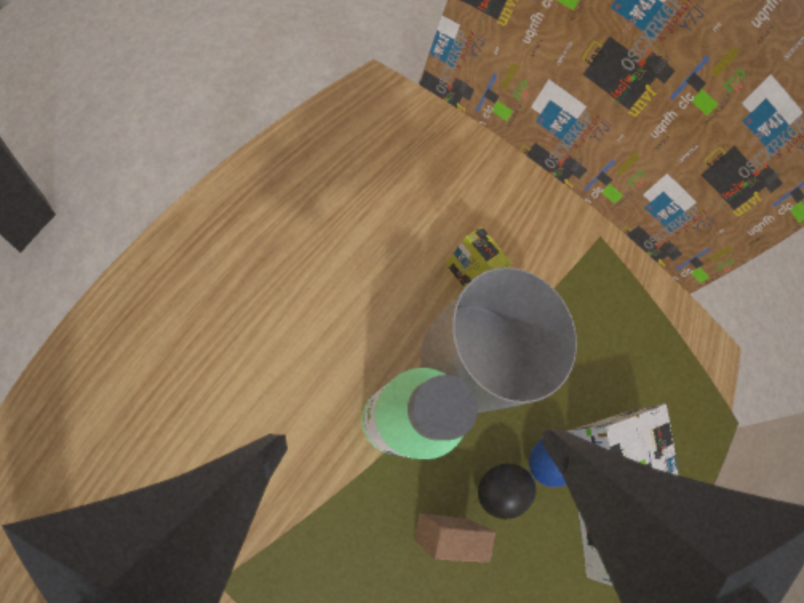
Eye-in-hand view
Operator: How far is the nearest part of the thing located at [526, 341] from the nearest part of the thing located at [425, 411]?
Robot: 0.011 metres
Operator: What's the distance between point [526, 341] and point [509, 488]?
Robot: 0.120 metres
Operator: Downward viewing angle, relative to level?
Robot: 66°
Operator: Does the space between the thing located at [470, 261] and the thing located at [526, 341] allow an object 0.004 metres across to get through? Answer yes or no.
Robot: Yes
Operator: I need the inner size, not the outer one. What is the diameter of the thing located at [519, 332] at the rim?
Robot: 0.087 metres
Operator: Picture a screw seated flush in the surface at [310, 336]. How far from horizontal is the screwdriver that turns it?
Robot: 90°
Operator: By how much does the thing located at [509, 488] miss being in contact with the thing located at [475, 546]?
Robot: 0.011 metres
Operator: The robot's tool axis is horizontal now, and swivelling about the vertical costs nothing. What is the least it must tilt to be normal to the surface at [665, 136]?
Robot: 0°
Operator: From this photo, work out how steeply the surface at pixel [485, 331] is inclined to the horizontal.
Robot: 0°
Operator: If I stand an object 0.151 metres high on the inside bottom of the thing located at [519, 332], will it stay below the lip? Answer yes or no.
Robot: No
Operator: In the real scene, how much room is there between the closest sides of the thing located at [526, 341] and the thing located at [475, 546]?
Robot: 0.082 metres
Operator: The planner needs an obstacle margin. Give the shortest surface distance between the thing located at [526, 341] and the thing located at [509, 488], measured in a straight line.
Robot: 0.041 metres
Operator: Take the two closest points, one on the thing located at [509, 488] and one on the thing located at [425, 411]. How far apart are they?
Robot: 0.050 metres
